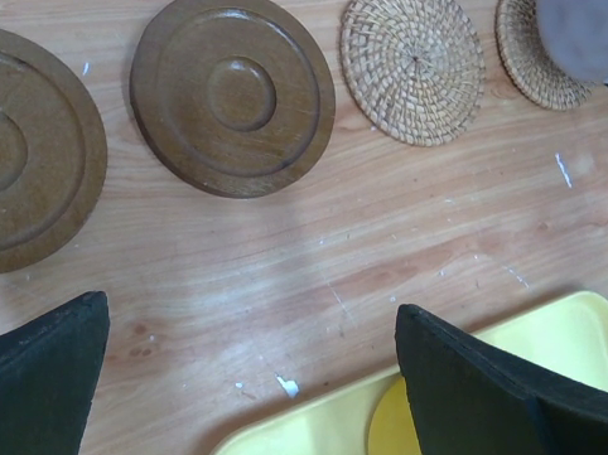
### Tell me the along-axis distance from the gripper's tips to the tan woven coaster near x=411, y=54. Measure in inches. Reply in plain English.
About 8.0 inches, forward only.

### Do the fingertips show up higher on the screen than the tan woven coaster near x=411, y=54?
No.

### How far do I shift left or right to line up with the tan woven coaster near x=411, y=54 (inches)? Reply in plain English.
Approximately 3.7 inches right.

